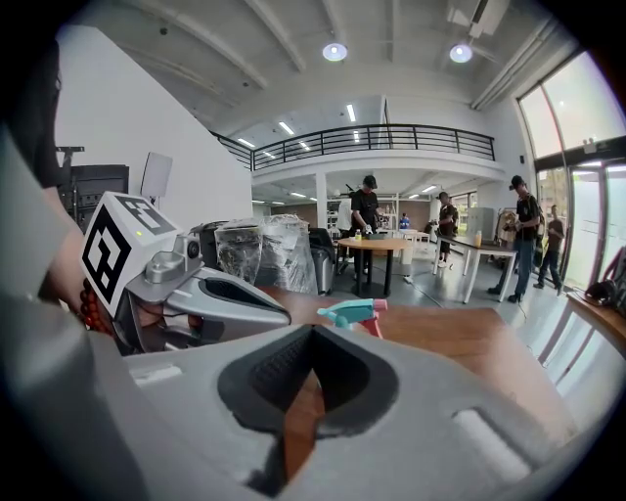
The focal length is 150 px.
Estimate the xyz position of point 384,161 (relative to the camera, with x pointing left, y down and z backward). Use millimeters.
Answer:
(-1685, -2149, -3051)

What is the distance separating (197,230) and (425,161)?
14.938 feet

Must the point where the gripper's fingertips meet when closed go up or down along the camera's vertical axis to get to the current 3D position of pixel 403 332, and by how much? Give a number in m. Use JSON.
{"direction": "down", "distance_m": 0.168}

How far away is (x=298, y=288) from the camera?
101.3 centimetres

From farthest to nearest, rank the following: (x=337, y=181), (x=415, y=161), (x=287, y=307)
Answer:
(x=337, y=181) → (x=415, y=161) → (x=287, y=307)

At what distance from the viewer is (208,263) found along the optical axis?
1.262 m

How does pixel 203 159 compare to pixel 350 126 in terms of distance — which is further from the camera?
pixel 350 126

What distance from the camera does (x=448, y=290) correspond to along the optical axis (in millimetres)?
1752

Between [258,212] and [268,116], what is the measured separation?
3703 mm

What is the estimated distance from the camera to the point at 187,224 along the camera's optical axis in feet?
4.697

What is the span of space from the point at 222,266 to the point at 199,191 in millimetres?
1460

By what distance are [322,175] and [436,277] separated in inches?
137.29

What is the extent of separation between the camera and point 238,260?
814 millimetres

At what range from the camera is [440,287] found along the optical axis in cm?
188.1

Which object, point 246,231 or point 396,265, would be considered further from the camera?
point 396,265

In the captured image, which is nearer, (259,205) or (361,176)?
(361,176)

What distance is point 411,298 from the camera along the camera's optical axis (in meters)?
1.694

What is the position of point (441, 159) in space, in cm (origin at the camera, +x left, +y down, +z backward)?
(-308.1, -222.0, -259.1)

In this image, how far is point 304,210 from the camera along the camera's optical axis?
5.747 m

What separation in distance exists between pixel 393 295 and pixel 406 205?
4949mm

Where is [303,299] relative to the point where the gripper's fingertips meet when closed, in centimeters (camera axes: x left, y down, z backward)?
(3.4, 12.8, -42.7)

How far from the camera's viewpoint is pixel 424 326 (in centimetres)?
34.5

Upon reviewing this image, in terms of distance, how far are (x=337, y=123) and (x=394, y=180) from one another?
121.76 inches

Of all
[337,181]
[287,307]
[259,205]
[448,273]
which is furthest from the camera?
[259,205]

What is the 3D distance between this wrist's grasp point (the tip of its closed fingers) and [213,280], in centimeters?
10.8

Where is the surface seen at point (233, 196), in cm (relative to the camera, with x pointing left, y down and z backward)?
(133.7, -90.4, -216.8)

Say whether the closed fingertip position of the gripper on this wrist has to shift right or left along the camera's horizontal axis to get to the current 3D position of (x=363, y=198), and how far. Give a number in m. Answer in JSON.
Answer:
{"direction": "right", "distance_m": 0.754}
